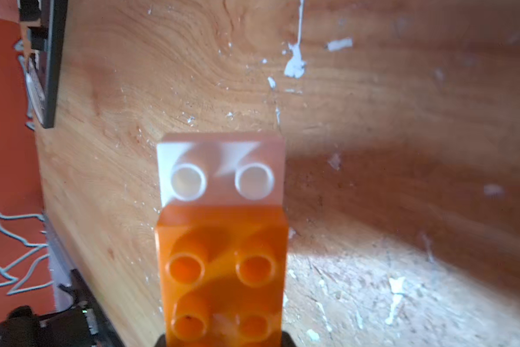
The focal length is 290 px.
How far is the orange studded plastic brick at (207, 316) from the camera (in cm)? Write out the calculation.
Actual size ≈ 3.1 cm
Edges: (164, 316), (281, 316)
Size in pixels = 281 - 164 = 117 px
Distance = focal length * actual size / size in pixels = 290 * 3.1 / 117 = 7.7 cm
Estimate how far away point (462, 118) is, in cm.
9.2
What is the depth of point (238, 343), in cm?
7.8
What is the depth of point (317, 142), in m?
0.131
